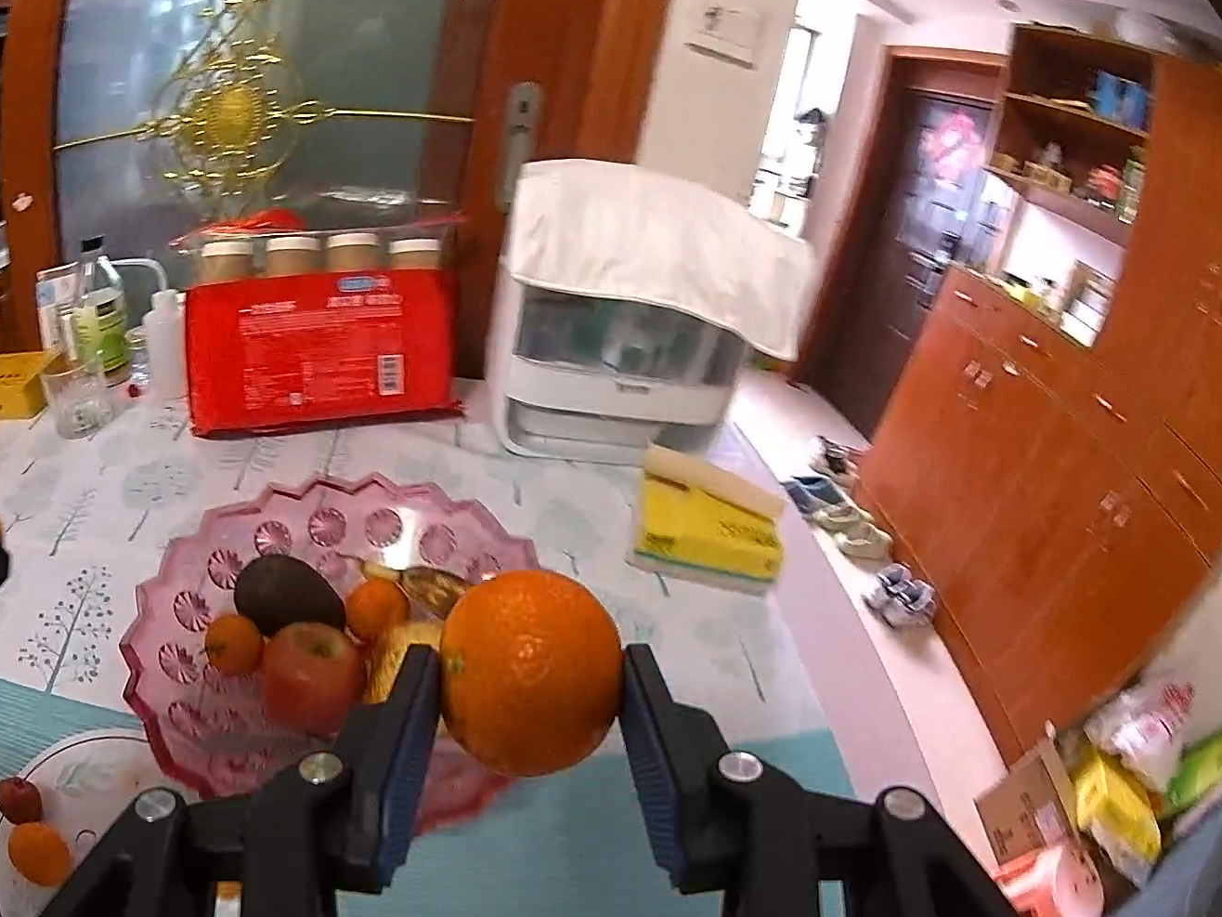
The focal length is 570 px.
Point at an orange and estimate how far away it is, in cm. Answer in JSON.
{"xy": [533, 677], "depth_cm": 10.3}
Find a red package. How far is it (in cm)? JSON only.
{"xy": [305, 347], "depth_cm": 52.2}
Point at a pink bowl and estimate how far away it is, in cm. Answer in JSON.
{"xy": [208, 728], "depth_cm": 27.1}
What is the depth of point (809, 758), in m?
0.36
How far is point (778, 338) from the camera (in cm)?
50.1
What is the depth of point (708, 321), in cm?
46.9
